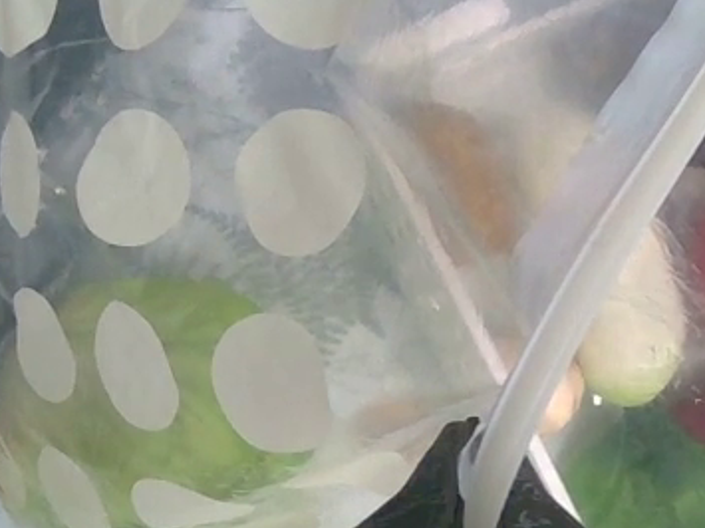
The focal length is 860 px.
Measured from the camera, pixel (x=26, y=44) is 23 cm away.
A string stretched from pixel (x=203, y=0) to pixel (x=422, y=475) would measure 12 cm.
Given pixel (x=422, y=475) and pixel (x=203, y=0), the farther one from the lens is pixel (x=203, y=0).
